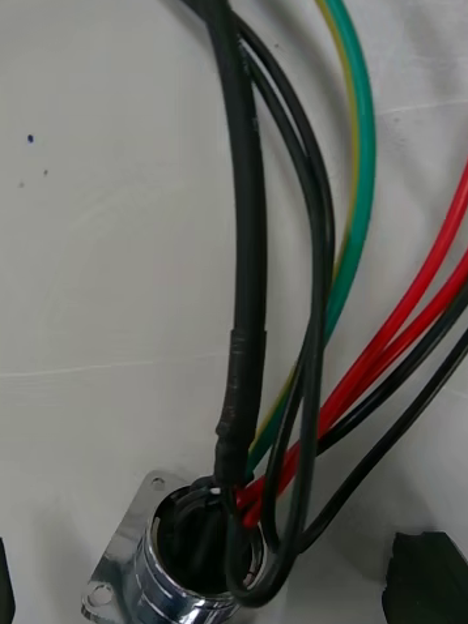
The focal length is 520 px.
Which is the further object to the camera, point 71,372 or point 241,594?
point 71,372

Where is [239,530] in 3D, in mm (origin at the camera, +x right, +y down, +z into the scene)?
(1, 39, 90)

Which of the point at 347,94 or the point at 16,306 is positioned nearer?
the point at 347,94

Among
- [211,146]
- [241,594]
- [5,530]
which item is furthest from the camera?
[5,530]

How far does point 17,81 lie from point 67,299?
52mm

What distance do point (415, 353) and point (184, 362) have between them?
4.8 centimetres

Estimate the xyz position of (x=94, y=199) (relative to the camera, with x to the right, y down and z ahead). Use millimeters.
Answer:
(-32, -26, 115)

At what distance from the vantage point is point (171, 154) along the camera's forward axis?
10.8 centimetres

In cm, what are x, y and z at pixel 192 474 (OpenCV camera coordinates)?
(-0.9, 3.7, 11.6)

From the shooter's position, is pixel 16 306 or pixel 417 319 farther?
pixel 16 306

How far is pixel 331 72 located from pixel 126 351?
72 mm

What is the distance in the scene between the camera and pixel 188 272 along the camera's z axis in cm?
11.0

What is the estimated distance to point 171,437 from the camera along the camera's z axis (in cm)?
11.7

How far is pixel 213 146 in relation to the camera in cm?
10.5

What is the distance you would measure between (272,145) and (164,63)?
3.0 centimetres

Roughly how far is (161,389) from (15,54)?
8.5 cm

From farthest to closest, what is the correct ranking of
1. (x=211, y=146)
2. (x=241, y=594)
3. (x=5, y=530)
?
(x=5, y=530)
(x=211, y=146)
(x=241, y=594)

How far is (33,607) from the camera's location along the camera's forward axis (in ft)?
0.448

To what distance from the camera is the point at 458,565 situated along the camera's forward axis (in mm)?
93

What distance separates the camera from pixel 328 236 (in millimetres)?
88

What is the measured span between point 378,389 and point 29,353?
8.4cm

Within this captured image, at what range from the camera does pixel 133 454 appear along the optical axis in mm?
120

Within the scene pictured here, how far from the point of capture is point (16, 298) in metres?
0.125
